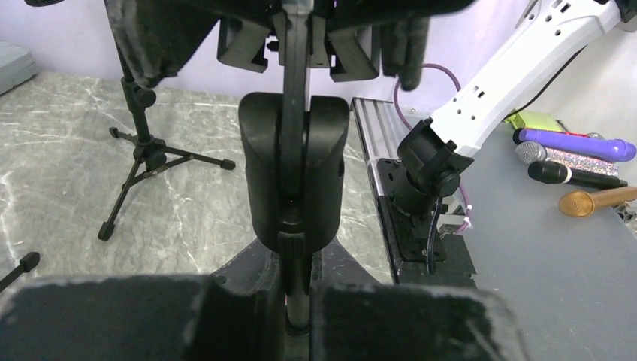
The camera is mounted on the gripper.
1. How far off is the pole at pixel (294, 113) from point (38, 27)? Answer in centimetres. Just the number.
72.0
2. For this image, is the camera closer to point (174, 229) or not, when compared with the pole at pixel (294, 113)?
nope
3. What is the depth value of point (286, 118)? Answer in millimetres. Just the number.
70
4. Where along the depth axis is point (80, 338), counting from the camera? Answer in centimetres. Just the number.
3.1
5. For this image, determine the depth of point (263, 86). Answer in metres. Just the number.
0.658
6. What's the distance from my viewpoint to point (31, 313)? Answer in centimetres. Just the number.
3.2
